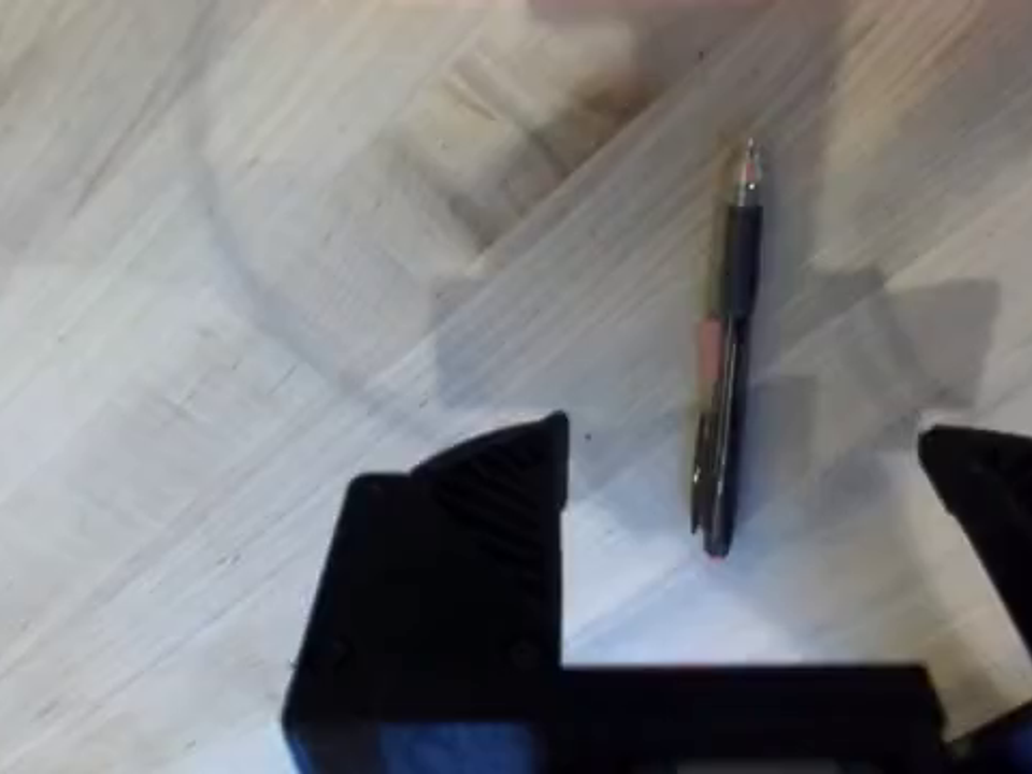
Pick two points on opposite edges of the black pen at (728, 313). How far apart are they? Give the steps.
Actual size ≈ 14.0 cm
Edges: (706, 550), (744, 148)
Apparent size = √((744 - 706)² + (550 - 148)²) = 404 px
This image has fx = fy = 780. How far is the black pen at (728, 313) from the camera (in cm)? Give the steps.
Distance from the camera = focal length × actual size / apparent size = 780 × 14.0 / 404 = 27.0 cm
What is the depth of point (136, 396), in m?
0.273
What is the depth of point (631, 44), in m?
0.226
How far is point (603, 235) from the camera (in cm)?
24.9
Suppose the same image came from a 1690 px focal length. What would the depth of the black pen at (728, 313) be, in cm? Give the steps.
Distance from the camera = focal length × actual size / apparent size = 1690 × 14.0 / 404 = 58.6 cm
